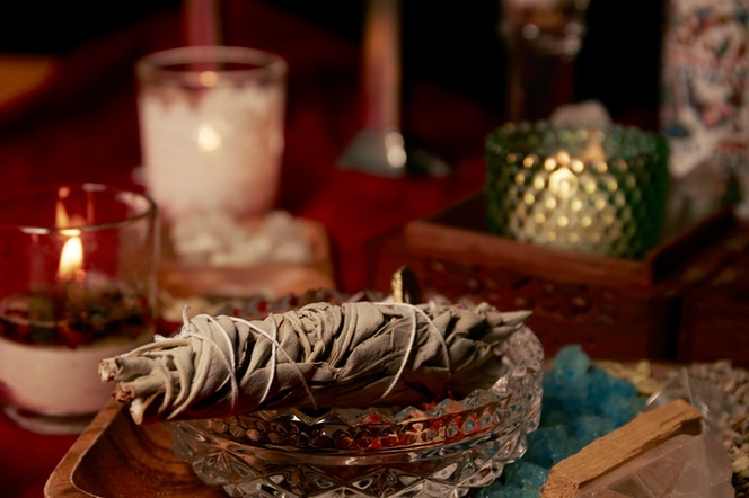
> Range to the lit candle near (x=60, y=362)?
The camera sees the lit candle near (x=60, y=362) at a depth of 56.8 cm.
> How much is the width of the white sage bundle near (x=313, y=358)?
The white sage bundle near (x=313, y=358) is roughly 2.6 cm across.
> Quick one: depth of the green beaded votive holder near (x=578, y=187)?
The camera sees the green beaded votive holder near (x=578, y=187) at a depth of 63.2 cm.
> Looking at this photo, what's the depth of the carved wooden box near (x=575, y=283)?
The carved wooden box near (x=575, y=283) is at a depth of 62.3 cm.
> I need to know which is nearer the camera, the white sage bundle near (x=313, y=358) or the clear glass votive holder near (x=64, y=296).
In the comparison between the white sage bundle near (x=313, y=358) and the clear glass votive holder near (x=64, y=296), the closer to the camera is the white sage bundle.
